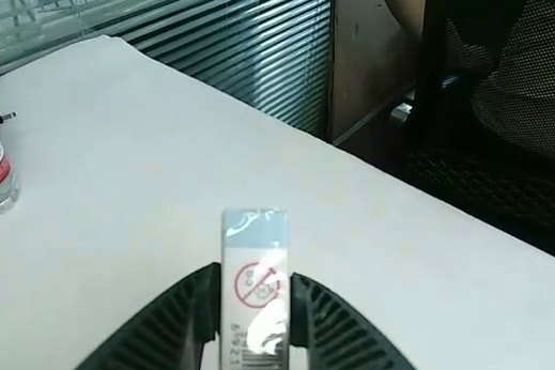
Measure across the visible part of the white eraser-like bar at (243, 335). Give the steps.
Physical size ≈ 1.8 cm
Opposite edges: (220, 335), (288, 335)
Size in pixels = 288 - 220 = 68 px
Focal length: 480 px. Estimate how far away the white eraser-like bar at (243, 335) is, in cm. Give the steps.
Depth = focal length · physical size / size in pixels = 480 · 1.8 / 68 = 12.7 cm
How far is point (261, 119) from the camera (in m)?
0.577
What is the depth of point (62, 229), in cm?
44.2
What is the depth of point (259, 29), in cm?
104.4
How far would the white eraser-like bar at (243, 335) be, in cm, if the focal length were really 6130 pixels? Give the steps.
Depth = focal length · physical size / size in pixels = 6130 · 1.8 / 68 = 162.3 cm
